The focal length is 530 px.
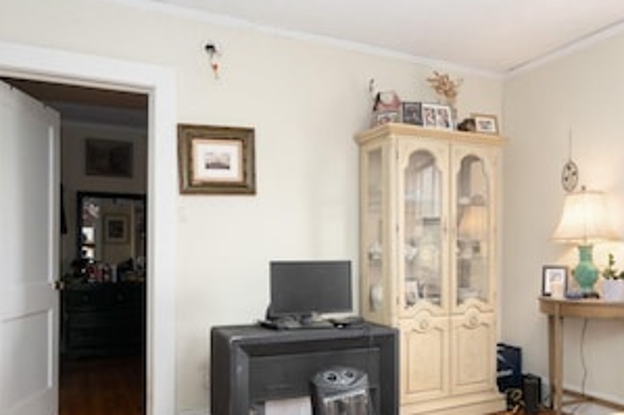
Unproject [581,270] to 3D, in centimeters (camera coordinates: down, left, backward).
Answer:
(41, -172, -325)

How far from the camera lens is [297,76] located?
141 inches

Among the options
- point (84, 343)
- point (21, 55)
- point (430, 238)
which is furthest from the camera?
point (84, 343)

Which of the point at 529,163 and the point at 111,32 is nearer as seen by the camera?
the point at 111,32

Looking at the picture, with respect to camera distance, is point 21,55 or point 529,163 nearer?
point 21,55

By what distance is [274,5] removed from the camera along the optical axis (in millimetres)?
3267

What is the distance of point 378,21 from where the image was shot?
345 centimetres

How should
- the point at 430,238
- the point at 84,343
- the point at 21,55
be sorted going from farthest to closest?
the point at 84,343 > the point at 430,238 > the point at 21,55

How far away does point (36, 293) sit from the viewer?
10.8 ft

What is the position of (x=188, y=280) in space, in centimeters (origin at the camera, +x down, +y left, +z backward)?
(45, 72, -318)

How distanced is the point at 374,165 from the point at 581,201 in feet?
4.42

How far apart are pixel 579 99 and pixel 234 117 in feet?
7.54

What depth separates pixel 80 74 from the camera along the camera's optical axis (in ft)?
9.93

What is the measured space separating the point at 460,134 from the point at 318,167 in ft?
3.20

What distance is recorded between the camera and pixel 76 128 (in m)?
6.08

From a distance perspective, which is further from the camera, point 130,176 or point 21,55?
point 130,176

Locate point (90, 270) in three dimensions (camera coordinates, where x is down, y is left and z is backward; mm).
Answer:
(718, 2355, -5884)

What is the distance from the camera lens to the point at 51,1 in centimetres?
304

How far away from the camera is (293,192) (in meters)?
3.51

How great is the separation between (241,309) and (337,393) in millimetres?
1104

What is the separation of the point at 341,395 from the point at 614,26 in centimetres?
286

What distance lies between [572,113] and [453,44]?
3.10 ft

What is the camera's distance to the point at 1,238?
3.00 meters
